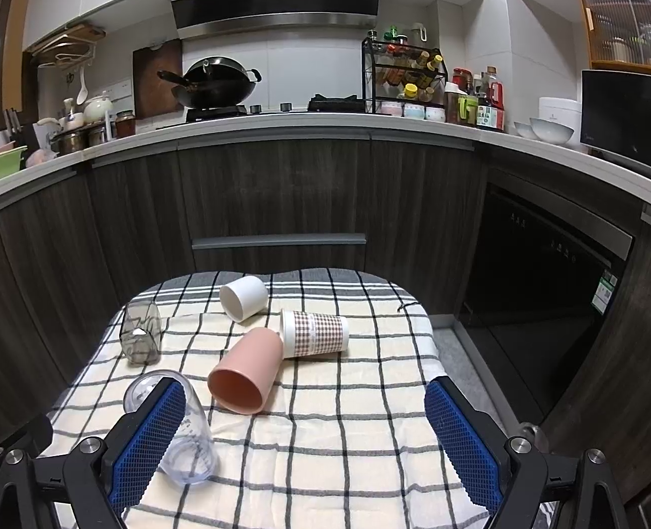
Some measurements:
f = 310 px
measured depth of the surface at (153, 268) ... 40in
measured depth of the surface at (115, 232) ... 36in
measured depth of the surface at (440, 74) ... 42in
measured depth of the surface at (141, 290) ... 41in
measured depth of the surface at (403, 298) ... 23in
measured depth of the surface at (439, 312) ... 46in
